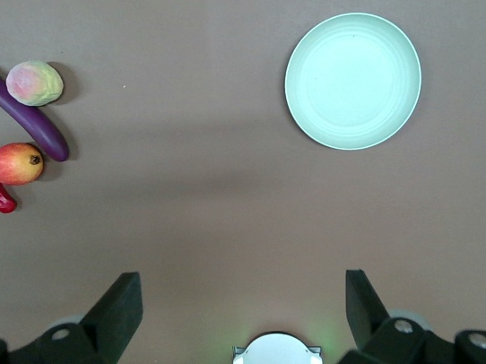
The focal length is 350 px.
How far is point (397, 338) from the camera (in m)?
0.098
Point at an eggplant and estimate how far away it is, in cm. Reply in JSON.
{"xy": [42, 130], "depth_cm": 60.8}
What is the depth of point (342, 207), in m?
0.654
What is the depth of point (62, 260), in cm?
70.8
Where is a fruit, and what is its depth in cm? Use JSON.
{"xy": [34, 82], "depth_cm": 56.7}
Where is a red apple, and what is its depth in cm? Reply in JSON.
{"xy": [16, 164], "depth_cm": 59.7}
